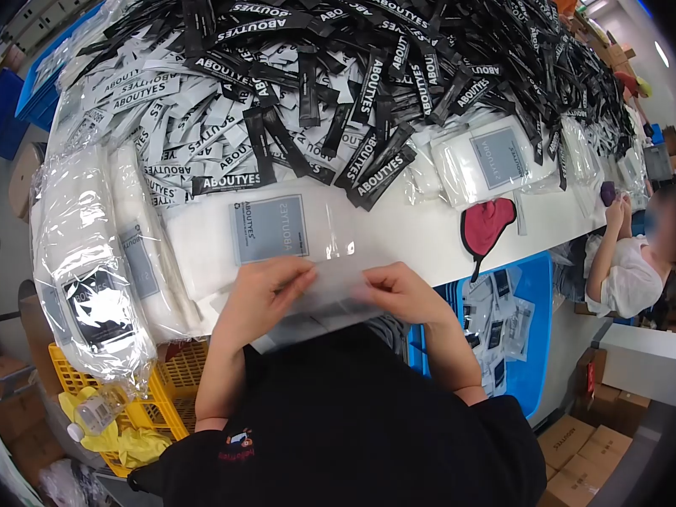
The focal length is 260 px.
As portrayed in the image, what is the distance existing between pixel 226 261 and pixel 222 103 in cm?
21.6

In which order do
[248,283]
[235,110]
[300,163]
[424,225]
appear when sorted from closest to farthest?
[248,283]
[235,110]
[300,163]
[424,225]

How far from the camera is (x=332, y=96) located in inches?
11.78

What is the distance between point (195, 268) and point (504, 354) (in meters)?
1.034

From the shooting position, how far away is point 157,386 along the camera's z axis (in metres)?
0.376

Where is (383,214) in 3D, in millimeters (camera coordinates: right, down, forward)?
(69, -59, 390)

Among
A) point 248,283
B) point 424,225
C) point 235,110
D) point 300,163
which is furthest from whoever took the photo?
point 424,225

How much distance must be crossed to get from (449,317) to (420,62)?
36.3 centimetres

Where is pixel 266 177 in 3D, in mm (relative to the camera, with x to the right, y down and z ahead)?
(-102, -107, 349)

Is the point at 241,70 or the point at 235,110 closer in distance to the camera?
the point at 241,70

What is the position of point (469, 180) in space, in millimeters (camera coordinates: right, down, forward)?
(205, -114, 357)

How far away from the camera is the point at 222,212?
1.086 ft

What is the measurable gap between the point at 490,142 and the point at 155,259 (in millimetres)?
520

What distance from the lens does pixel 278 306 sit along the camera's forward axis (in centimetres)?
25.1

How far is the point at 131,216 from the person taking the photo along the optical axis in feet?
0.862

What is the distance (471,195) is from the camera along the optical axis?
0.362 metres

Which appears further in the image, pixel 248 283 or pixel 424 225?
pixel 424 225

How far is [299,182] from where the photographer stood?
363 mm

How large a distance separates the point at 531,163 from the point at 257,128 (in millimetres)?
440

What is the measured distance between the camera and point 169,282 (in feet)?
0.974

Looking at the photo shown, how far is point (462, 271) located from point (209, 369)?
417 millimetres

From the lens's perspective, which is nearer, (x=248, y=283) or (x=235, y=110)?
(x=248, y=283)

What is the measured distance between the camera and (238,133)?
294 mm
